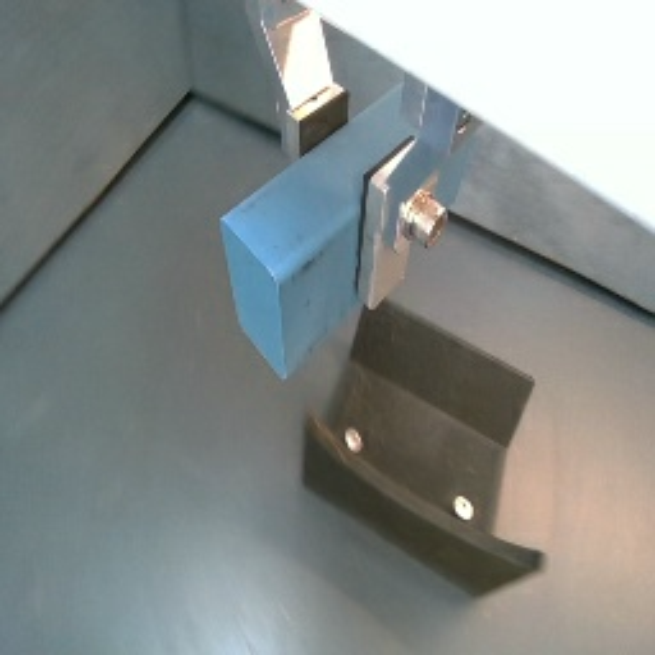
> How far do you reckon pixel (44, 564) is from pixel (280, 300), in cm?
It's about 22.1 centimeters.
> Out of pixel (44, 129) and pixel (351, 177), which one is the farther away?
My answer is pixel (44, 129).
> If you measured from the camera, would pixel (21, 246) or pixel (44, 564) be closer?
Going with pixel (44, 564).
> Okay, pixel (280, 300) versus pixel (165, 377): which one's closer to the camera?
That's pixel (280, 300).
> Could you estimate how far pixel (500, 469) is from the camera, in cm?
Its depth is about 26.5 centimeters.
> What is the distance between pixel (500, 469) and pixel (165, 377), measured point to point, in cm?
Close to 23.7 centimeters.
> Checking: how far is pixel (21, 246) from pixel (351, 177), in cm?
Best guess: 30.1 centimeters.
